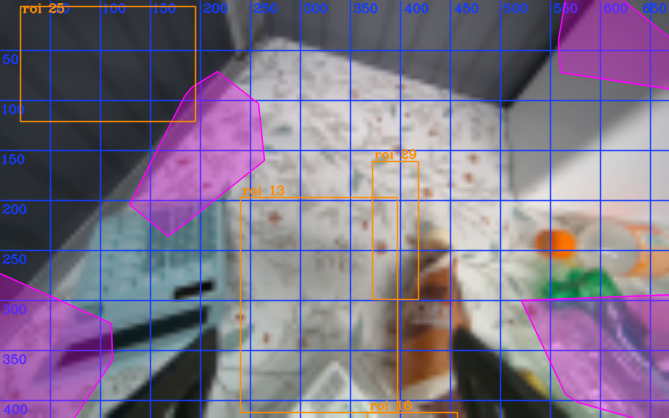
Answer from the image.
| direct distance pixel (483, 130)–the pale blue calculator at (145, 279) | 49 cm |
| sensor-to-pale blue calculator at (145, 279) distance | 21 cm |
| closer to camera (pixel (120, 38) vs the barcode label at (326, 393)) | the barcode label at (326, 393) |
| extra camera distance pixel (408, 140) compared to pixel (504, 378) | 29 cm |
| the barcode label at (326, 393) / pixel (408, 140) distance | 32 cm |
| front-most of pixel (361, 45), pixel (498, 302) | pixel (498, 302) |
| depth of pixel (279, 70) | 40 cm |
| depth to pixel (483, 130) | 39 cm |
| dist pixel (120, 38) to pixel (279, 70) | 21 cm |
